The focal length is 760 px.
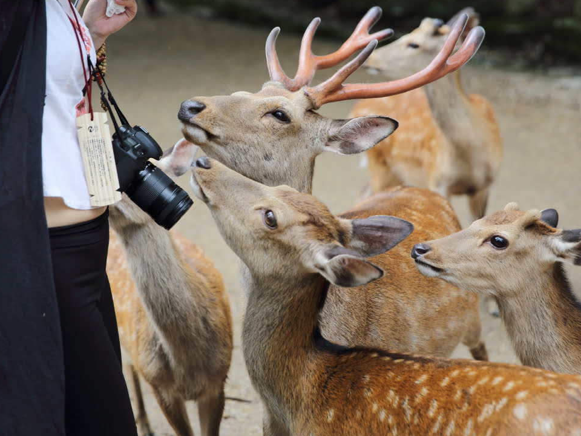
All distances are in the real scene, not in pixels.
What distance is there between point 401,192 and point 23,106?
2222 mm

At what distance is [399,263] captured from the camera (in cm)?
310

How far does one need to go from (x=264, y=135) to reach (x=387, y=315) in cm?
83

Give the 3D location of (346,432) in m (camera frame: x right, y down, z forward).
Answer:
(0.16, 0.63, 2.23)

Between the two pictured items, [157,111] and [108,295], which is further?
[157,111]

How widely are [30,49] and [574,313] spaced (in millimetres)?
1957

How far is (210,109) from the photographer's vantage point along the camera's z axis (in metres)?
2.77

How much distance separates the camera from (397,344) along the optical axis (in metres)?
2.94

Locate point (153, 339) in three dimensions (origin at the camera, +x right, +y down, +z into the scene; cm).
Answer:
(-57, 50, 317)

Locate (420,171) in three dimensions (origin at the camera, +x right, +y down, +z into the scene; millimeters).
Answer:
(911, -325, 5350)

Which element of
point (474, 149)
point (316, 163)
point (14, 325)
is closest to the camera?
point (14, 325)

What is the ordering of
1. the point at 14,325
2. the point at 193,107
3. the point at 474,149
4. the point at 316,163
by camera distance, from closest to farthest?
the point at 14,325
the point at 193,107
the point at 474,149
the point at 316,163

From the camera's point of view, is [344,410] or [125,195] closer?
[344,410]

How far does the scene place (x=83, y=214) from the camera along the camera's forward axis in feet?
6.57

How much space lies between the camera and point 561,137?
295 inches

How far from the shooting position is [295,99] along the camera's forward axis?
9.70 ft

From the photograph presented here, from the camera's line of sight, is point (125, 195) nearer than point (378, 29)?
Yes

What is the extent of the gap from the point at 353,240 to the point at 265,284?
1.05 ft

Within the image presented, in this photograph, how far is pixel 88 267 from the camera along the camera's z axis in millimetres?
2045

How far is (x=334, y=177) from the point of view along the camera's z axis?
6.98 metres

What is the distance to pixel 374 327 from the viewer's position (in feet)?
9.45

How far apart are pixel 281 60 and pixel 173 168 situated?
6.85 m

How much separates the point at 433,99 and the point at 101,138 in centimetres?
332
